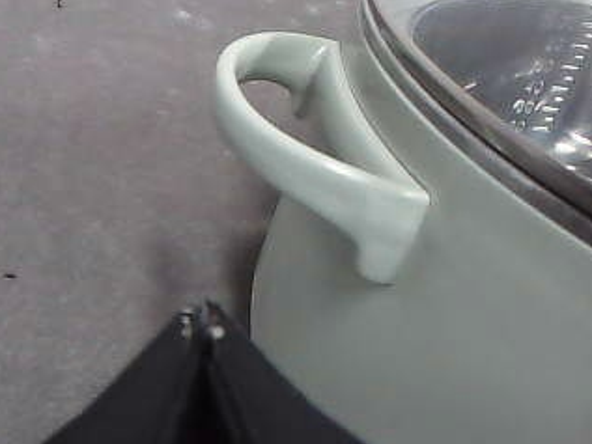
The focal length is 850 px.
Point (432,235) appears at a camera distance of 18.3cm.
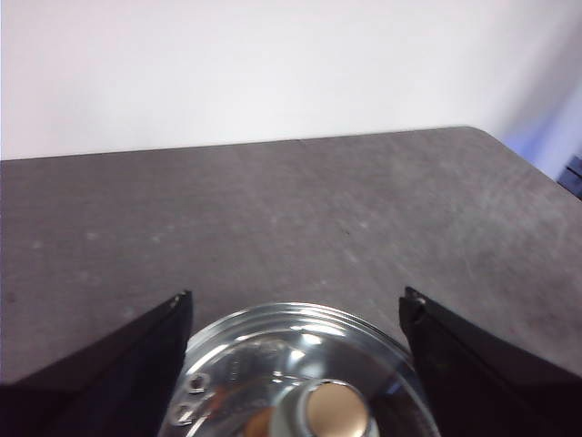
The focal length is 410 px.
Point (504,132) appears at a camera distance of 128.5cm.
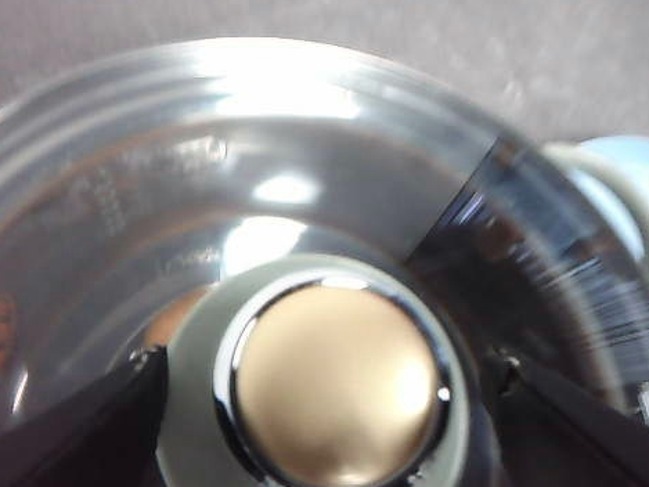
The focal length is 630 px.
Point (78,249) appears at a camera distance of 21.1cm.
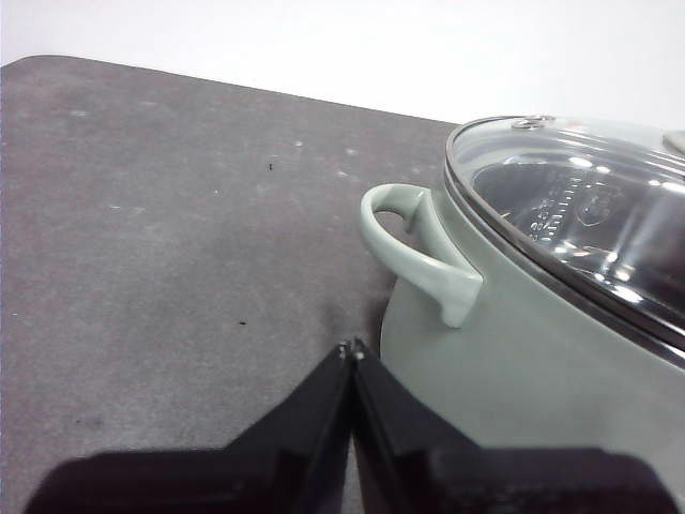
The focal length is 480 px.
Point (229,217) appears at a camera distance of 40.9cm.
